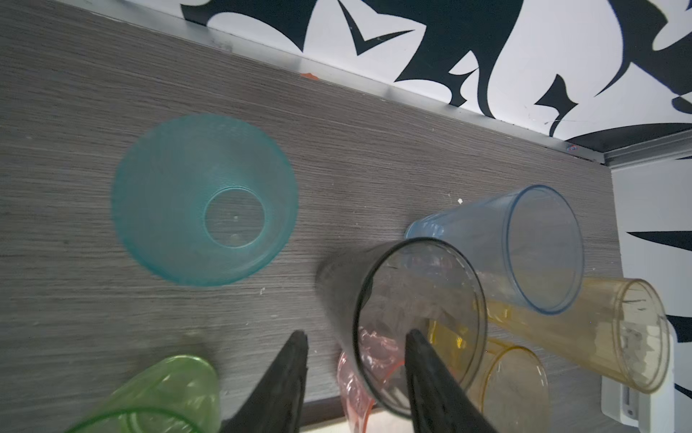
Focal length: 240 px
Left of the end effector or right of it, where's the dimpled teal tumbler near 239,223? Left.
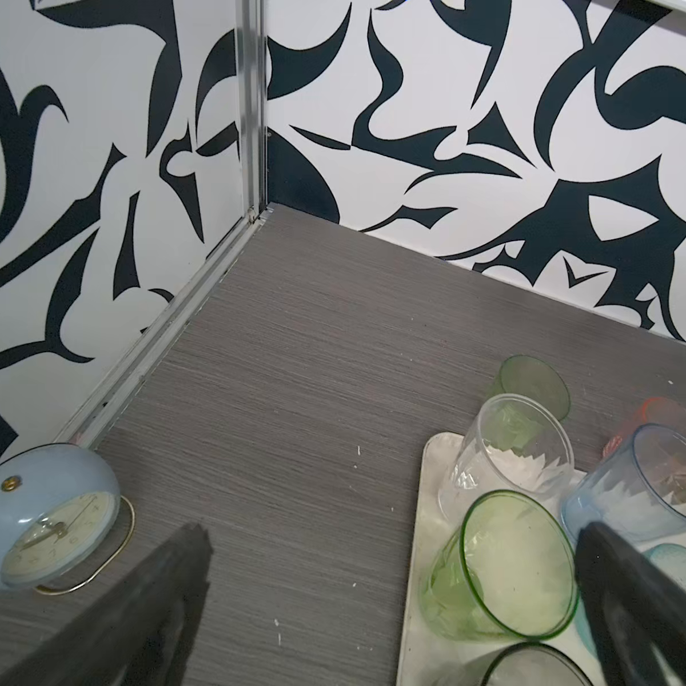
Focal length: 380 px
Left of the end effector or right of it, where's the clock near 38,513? Left.
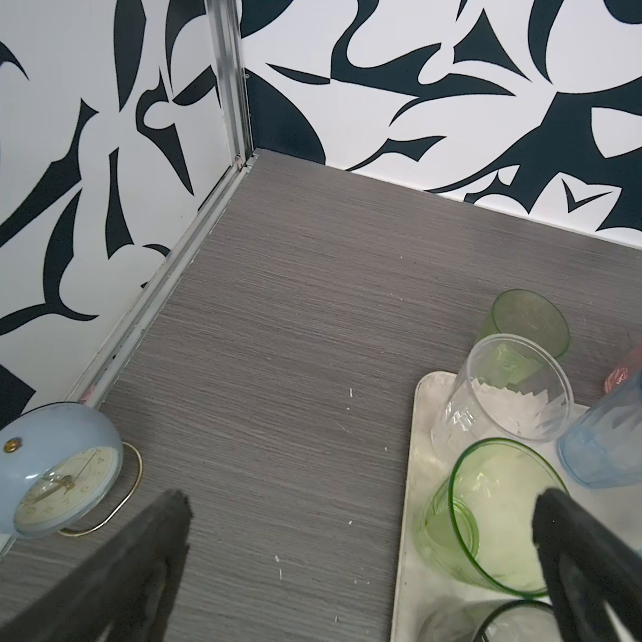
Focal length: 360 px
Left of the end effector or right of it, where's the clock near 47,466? Left.
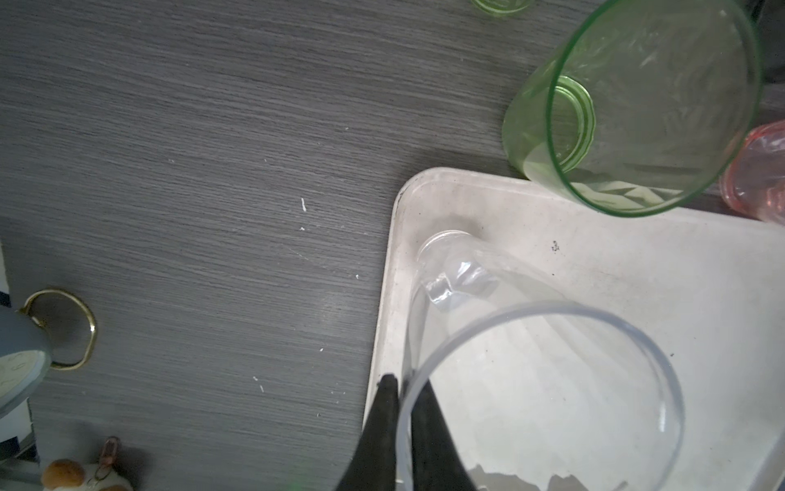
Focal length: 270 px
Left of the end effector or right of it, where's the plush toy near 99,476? Left.
